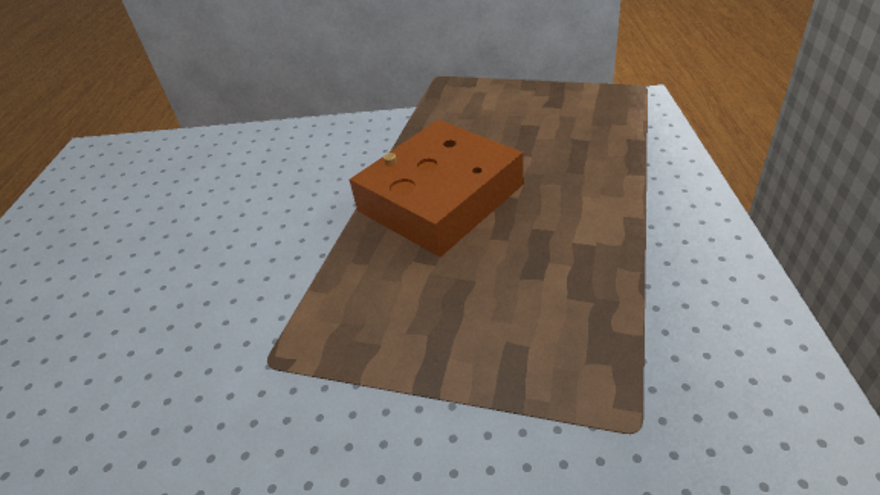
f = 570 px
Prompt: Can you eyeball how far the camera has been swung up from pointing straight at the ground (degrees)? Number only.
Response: 46

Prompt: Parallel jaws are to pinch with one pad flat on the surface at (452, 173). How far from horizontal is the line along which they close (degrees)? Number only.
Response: 90

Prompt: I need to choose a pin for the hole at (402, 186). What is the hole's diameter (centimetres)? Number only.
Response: 3

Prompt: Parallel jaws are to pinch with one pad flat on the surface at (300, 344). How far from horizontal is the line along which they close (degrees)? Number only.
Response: 90

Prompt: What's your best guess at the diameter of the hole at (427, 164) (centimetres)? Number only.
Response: 2

